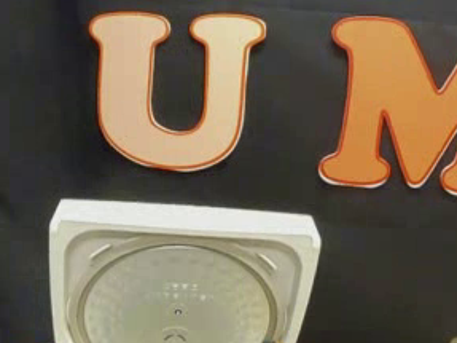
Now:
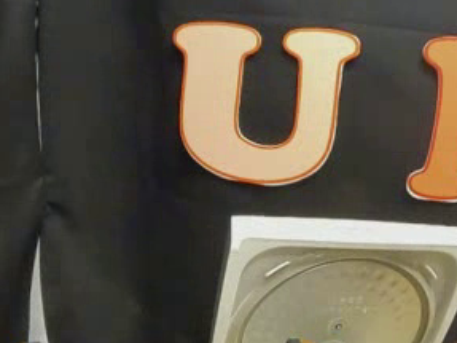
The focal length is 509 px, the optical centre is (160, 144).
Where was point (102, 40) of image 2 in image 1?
[24, 35]
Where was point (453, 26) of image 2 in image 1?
[368, 5]
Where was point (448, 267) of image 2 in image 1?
[286, 256]
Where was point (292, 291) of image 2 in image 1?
[121, 274]
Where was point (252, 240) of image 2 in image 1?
[68, 222]
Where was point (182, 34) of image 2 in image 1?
[97, 25]
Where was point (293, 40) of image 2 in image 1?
[200, 27]
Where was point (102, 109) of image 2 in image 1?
[25, 100]
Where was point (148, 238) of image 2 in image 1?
hidden
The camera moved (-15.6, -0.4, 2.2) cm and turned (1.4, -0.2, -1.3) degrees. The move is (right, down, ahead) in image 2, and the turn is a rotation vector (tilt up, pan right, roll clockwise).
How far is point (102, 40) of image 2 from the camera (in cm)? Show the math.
Same point in image 1: (24, 35)
Lens distortion: too large to triangulate
Depth ≈ 98.5 cm
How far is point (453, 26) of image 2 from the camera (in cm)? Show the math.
Same point in image 1: (368, 5)
Lens distortion: too large to triangulate
Depth ≈ 77.9 cm
